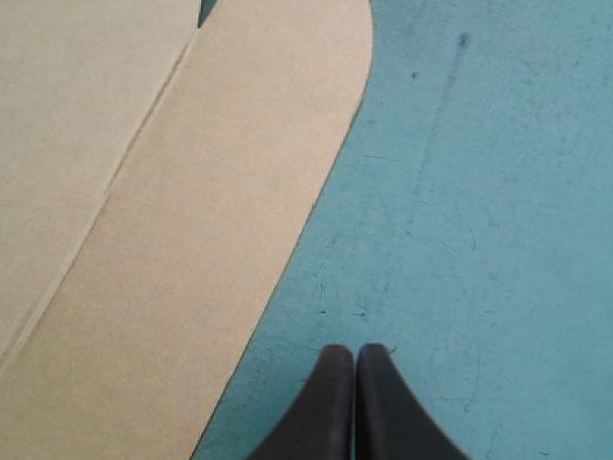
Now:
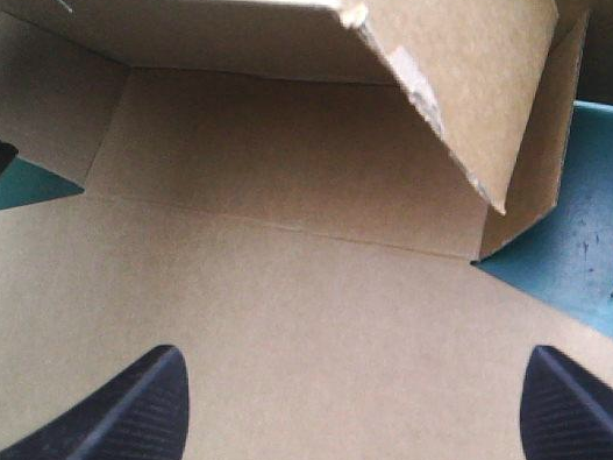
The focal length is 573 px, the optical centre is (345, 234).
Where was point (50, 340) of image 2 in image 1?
out of view
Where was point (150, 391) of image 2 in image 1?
on the gripper
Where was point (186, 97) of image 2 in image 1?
out of view
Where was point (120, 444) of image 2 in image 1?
on the gripper
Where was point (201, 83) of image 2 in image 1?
out of view
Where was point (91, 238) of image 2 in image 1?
out of view
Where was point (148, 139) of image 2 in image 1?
out of view
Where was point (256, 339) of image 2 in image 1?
out of view
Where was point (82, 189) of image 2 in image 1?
out of view
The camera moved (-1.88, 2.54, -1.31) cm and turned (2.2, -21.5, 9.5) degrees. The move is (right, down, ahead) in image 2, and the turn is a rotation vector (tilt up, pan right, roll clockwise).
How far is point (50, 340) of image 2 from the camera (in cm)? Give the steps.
Same point in image 1: out of view, so can't triangulate
Depth: about 37.7 cm
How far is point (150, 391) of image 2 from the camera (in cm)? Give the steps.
Same point in image 1: it moves with the camera, so can't triangulate
Depth: about 10.1 cm
